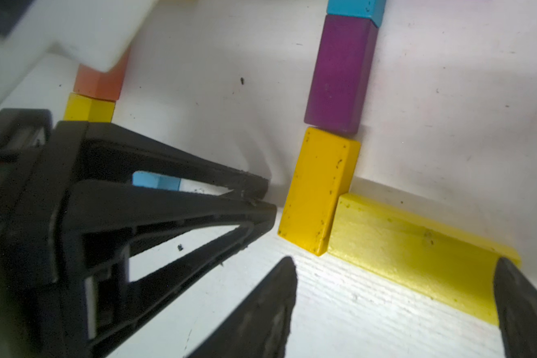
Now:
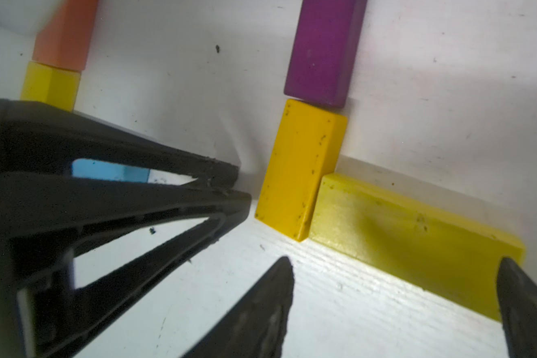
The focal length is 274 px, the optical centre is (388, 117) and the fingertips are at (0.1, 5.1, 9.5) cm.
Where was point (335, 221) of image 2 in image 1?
[351, 237]
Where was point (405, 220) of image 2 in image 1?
[414, 235]
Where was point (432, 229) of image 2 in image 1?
[438, 242]
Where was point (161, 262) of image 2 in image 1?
[198, 264]
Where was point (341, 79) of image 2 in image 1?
[354, 109]
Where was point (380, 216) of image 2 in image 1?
[391, 232]
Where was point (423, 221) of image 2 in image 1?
[430, 236]
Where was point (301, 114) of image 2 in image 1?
[320, 141]
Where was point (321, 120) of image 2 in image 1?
[337, 145]
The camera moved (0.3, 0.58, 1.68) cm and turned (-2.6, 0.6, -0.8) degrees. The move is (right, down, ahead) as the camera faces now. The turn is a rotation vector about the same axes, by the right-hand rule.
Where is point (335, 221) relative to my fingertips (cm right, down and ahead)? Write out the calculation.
In image 1: (351, 237)
Lens distortion: small, but non-square pixels can throw off triangulation
Depth: about 12.6 cm
Right of the camera: about -2.5 cm
Down from the camera: about 4.5 cm
Offset = (right, down, depth) - fingertips = (-2.5, 4.5, 12.6) - (0.1, 5.1, 9.5) = (-2.6, -0.6, 3.1) cm
Is that point where the fingertips would close? no
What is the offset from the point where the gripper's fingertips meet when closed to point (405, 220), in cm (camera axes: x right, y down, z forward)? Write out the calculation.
In image 1: (414, 235)
Lens distortion: small
With the camera's turn undone = (414, 235) rotated by (2.6, -0.6, 0.8) degrees = (409, 221)
Shift in x = 409 - 405 = 4 px, too small to triangulate
Depth: about 11.8 cm
Right of the camera: about 0.8 cm
Down from the camera: about 4.2 cm
Offset = (right, down, depth) - fingertips = (0.8, 4.2, 11.8) - (0.1, 5.1, 9.5) = (0.7, -0.9, 2.3) cm
Is that point where the fingertips would close? no
